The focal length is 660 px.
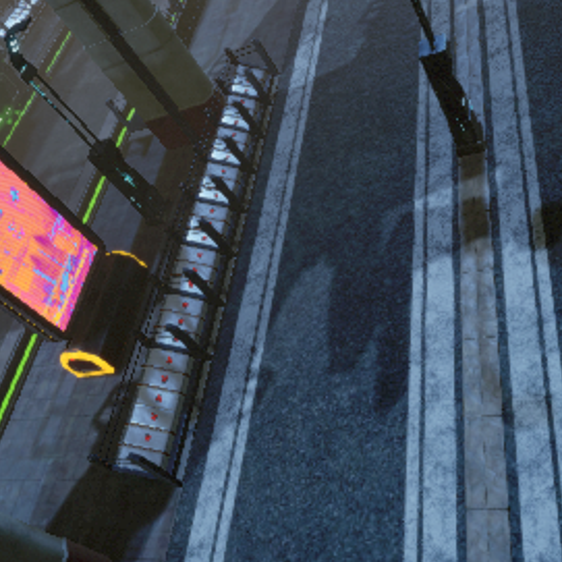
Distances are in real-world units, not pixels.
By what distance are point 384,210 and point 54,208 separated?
658 cm

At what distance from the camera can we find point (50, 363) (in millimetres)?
15046

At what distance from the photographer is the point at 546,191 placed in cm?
1130

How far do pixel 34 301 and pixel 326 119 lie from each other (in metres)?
8.88

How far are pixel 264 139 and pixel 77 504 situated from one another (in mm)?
8838

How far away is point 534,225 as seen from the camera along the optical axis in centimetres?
1107

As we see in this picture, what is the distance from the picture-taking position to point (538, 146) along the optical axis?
11.9 metres

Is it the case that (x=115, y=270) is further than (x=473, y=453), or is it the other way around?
(x=115, y=270)

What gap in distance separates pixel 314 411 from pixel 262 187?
5.81 meters

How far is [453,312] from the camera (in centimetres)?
1095

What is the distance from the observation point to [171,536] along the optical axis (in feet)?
36.7

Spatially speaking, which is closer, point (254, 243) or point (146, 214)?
point (254, 243)

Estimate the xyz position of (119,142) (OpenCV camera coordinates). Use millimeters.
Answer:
(-5274, -4615, 21172)

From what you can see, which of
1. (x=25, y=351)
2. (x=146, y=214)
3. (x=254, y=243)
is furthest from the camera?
(x=25, y=351)

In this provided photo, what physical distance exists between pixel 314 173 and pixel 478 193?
3.86 metres

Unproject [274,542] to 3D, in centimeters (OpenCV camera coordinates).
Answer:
(-10, 375, 1028)

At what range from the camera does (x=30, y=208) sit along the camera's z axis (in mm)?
21924

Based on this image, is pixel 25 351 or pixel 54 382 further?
pixel 25 351

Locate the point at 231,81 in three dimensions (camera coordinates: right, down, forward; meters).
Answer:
(-1.31, -5.28, 16.86)

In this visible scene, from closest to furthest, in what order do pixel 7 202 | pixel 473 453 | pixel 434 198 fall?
pixel 473 453 < pixel 434 198 < pixel 7 202

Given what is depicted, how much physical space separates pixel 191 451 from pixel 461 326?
199 inches

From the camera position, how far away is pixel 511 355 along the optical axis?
10.1m

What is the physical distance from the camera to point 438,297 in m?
11.2
